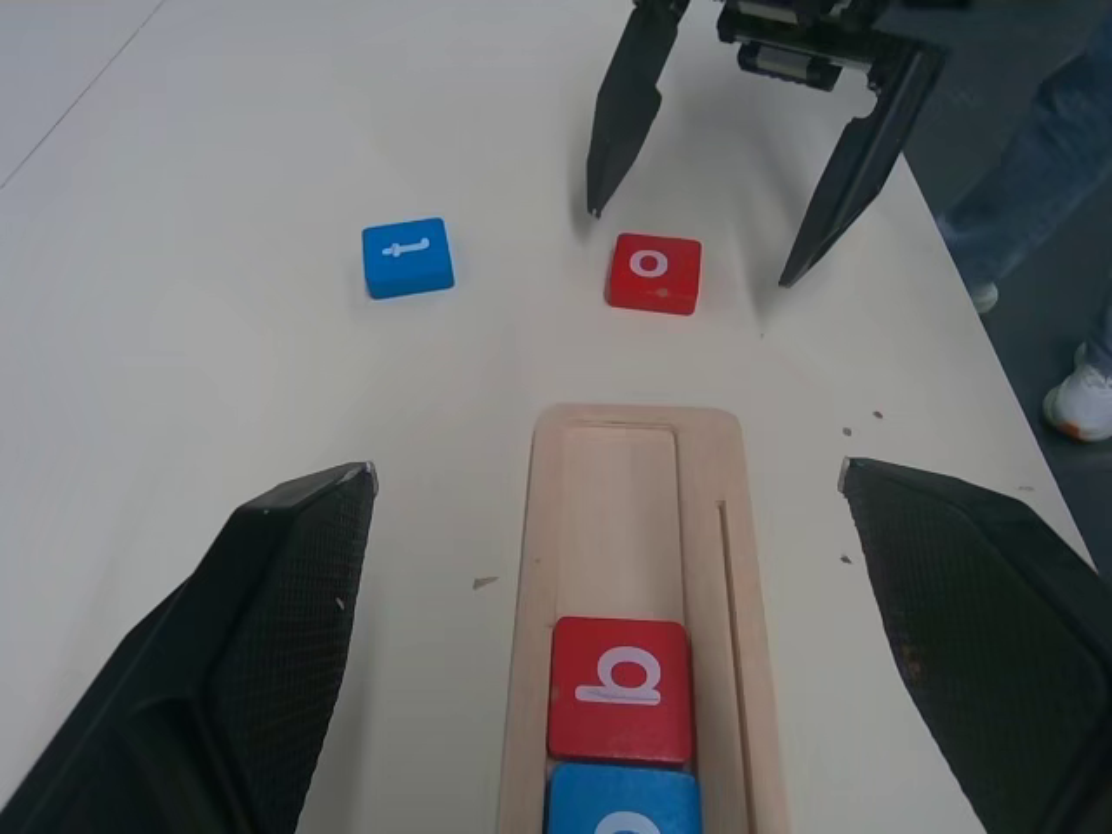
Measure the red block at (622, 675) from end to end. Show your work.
Real size ≈ 2.8 cm
Edge pixels: (618, 760), (625, 621)
Size in pixels = √((625 − 618)² + (760 − 621)²) = 139 px
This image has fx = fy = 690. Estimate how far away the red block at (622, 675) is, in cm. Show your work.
Depth = focal length × real size ÷ size in pixels = 690 × 2.8 ÷ 139 = 13.9 cm
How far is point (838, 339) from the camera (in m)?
0.211
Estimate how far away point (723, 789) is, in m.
0.134
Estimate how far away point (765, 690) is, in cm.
14.6
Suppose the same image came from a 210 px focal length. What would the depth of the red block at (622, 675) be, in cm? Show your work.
Depth = focal length × real size ÷ size in pixels = 210 × 2.8 ÷ 139 = 4.2 cm
